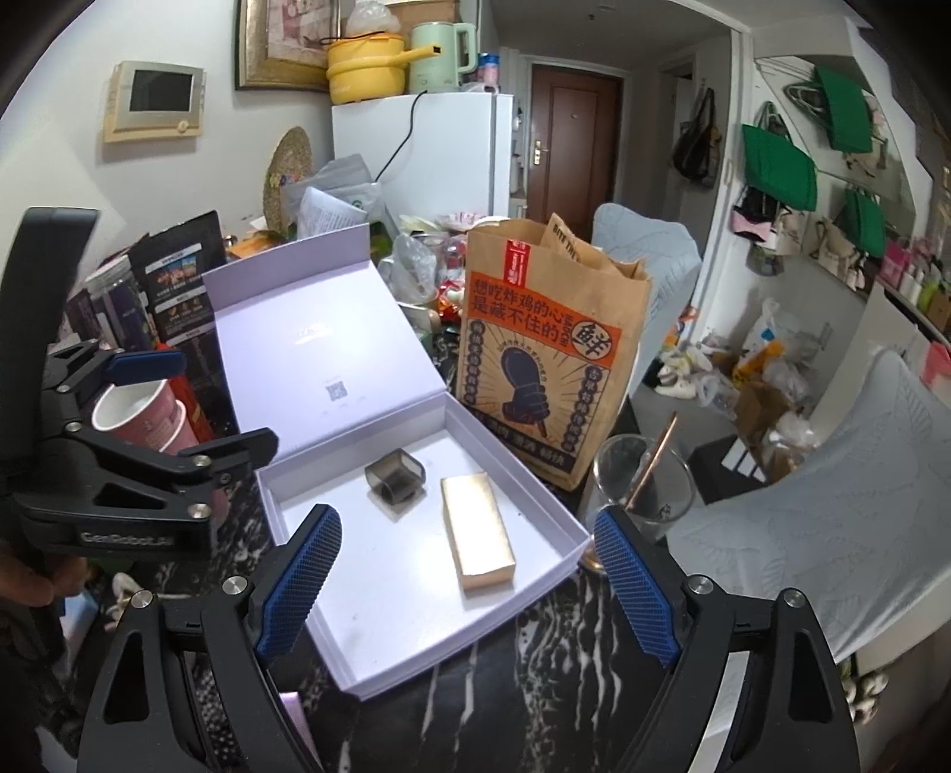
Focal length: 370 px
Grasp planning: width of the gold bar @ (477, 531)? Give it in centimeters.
Something like 4.7 centimeters.
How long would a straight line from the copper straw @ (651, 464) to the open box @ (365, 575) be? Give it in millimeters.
Best guess: 268 millimeters.
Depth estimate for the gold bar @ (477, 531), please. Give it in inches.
It's about 11.5 inches away.
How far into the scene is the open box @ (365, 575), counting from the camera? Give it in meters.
0.296 meters, roughly.
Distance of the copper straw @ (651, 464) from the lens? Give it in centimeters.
Depth: 27.9 centimeters.
